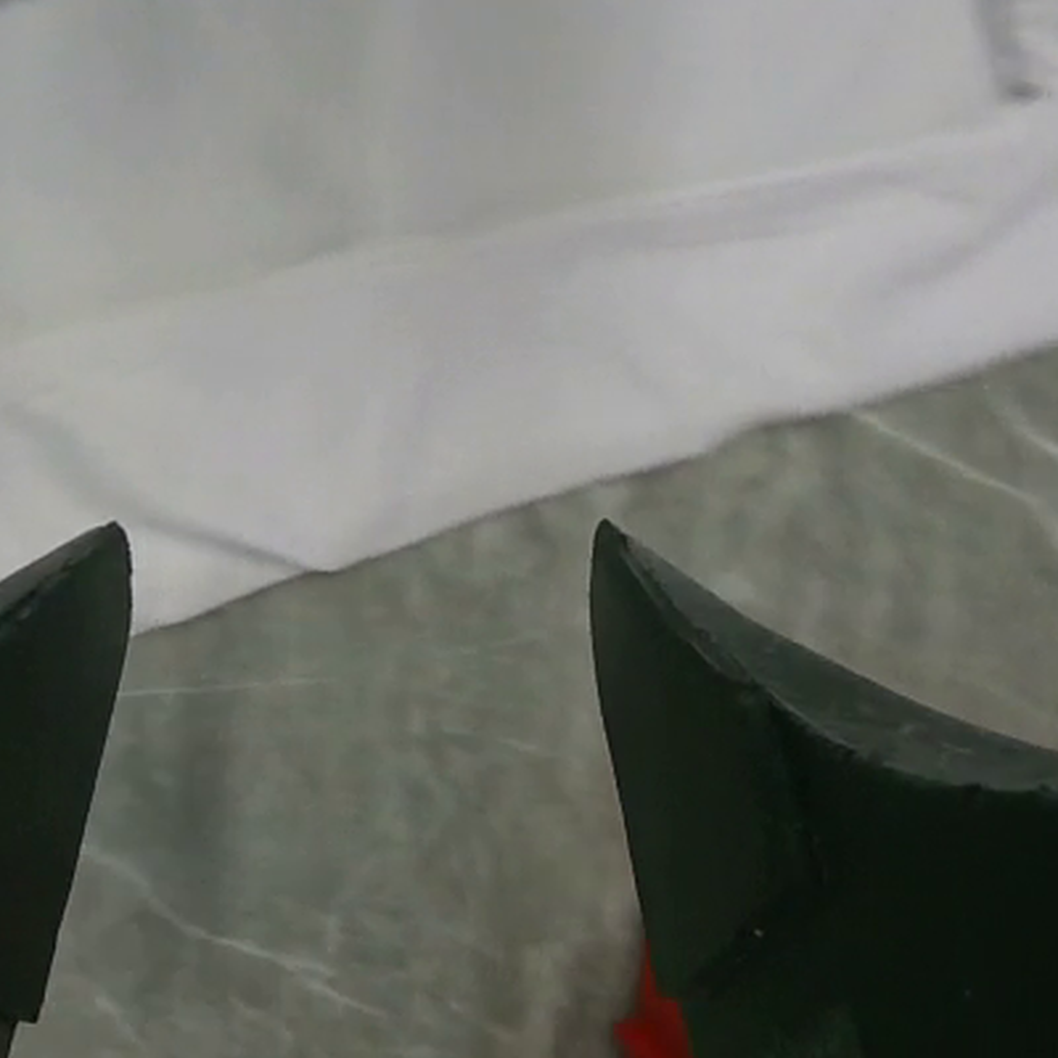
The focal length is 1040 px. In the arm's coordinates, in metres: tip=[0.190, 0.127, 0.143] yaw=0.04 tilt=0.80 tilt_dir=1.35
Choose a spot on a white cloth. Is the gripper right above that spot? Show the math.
White cloth: at (321, 247)
Going straight down, the gripper lands at: (245, 441)
Error right in the picture ≈ 0.021 m
Error up in the picture ≈ 0.052 m
Picture right, in the arm's axes = (cos(yaw), sin(yaw)) = (cos(0.04), sin(0.04)) = (0.999, 0.040)
Picture up, in the arm's axes = (-sin(yaw), cos(yaw)) = (-0.040, 0.999)
Move = error right * picture right + error up * picture up = 0.021 * (0.999, 0.040) + 0.052 * (-0.040, 0.999) = (0.019, 0.053) m
New position = tip + move = (0.190, 0.127) + (0.019, 0.053) = (0.209, 0.180) m
Length of the move = sqrt(0.019^2 + 0.053^2) = 0.056 m
Lined up (within 0.02 m)? 0.056 >= 0.02, so no
